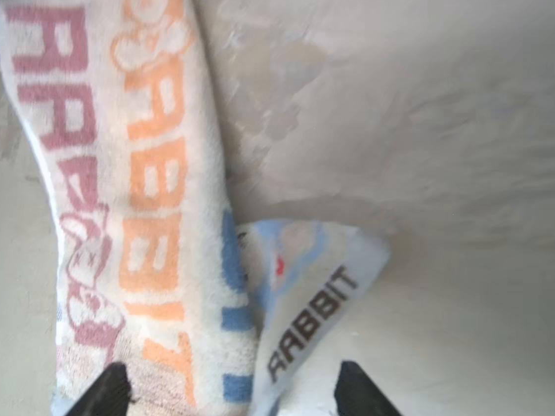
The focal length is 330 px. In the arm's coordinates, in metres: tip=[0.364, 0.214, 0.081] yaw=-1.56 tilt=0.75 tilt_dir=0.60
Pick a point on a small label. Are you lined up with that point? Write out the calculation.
Small label: at (312, 314)
Going straight down, the gripper lands at: (280, 344)
Offset right in the picture ~ 0.012 m
Offset up in the picture ~ 0.012 m
Picture right, in the arm's axes = (cos(yaw), sin(yaw)) = (cos(-1.56), sin(-1.56)) = (0.011, -1.000)
Picture up, in the arm's axes = (-sin(yaw), cos(yaw)) = (1.000, 0.011)
Move = offset right * picture right + offset up * picture up = 0.012 * (0.011, -1.000) + 0.012 * (1.000, 0.011) = (0.012, -0.012) m
Goal = tip + move = (0.364, 0.214) + (0.012, -0.012) = (0.376, 0.202) m
Length of the move = sqrt(0.012**2 + (-0.012)**2) = 0.017 m
Lined up (within 0.02 m)? 0.017 < 0.02, so yes
